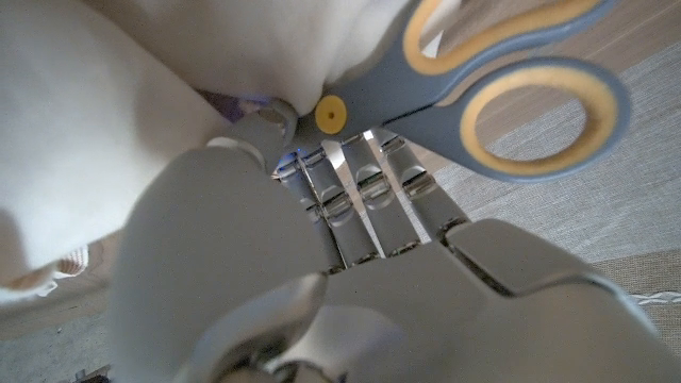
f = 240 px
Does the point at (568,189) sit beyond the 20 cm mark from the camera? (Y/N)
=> Y.
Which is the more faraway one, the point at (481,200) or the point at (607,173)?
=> The point at (481,200).
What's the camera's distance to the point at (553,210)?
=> Around 39.3 cm.
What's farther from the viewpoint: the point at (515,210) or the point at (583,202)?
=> The point at (515,210).
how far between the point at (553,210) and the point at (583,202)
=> Around 3.6 cm.
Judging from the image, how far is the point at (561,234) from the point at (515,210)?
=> Around 7.0 cm.
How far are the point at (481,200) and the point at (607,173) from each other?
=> Around 16.9 cm.
